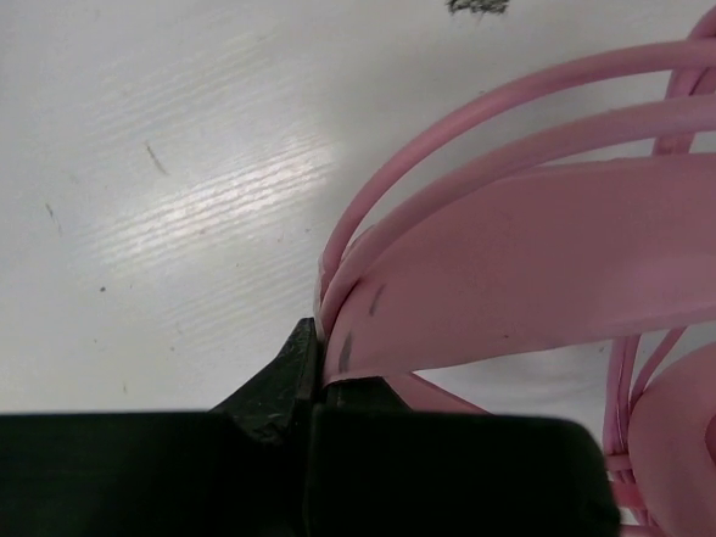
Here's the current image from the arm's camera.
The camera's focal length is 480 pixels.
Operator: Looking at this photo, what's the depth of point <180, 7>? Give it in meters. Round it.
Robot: The camera is 0.22 meters from point <180, 7>.
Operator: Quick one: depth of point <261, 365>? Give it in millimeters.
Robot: About 270 millimeters.
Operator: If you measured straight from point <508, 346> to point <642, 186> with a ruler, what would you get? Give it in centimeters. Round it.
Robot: They're about 4 centimeters apart.
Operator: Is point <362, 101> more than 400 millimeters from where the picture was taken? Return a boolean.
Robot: False
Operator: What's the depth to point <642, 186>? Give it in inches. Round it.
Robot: Roughly 4 inches from the viewpoint.
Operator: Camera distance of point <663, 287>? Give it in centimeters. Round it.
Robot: Depth: 8 centimeters.
